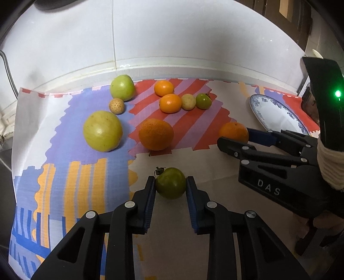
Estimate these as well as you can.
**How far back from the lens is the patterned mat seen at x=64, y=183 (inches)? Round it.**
5 in

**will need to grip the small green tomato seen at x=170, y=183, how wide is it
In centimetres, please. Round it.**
3 cm

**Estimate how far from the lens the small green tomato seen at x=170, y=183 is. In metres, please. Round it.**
0.10 m

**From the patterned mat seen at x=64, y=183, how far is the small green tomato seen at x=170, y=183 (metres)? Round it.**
0.13 m

